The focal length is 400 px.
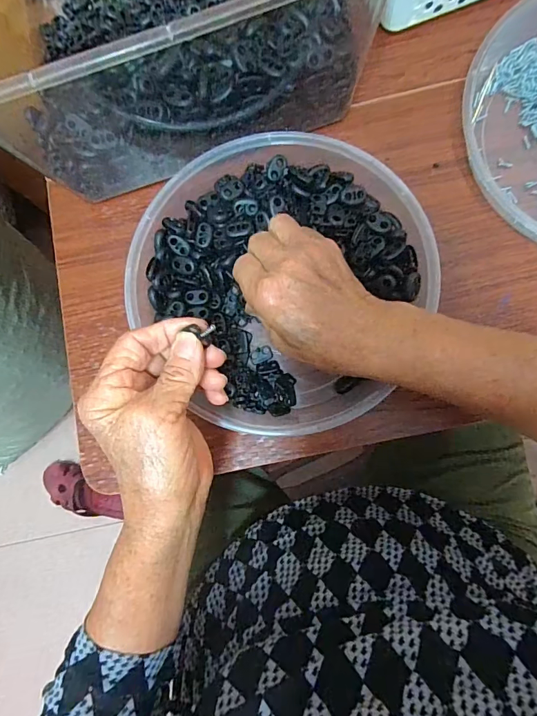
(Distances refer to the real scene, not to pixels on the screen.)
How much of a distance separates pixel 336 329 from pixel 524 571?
0.278 meters

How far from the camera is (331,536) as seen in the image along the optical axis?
332 mm

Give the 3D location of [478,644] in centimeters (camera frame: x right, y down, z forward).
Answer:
(10.9, 14.8, 20.6)

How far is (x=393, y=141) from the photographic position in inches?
13.86

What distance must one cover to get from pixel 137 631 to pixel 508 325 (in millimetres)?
342

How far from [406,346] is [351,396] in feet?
0.276

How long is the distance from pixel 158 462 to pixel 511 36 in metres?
0.432

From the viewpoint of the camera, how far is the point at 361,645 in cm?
22.0

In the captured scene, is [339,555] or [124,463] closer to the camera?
[124,463]

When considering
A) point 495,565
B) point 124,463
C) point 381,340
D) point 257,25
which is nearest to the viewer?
point 124,463

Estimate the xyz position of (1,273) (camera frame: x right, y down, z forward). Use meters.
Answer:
(-0.355, -0.113, 0.532)

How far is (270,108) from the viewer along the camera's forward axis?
308 millimetres

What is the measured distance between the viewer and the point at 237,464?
0.320 meters

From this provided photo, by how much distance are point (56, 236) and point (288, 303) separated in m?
0.250

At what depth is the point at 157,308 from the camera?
321 mm

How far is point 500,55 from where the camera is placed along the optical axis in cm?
34.3

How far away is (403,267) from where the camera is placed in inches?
11.68

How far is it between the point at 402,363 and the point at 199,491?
0.462 feet

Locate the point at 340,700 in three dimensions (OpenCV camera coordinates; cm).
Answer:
(3.7, 17.5, 20.4)

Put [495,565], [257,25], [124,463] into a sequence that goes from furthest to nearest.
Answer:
[495,565] > [257,25] > [124,463]

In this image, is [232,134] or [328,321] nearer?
[328,321]

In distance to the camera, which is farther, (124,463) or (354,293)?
(354,293)

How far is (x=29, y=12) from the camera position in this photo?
16.40 inches
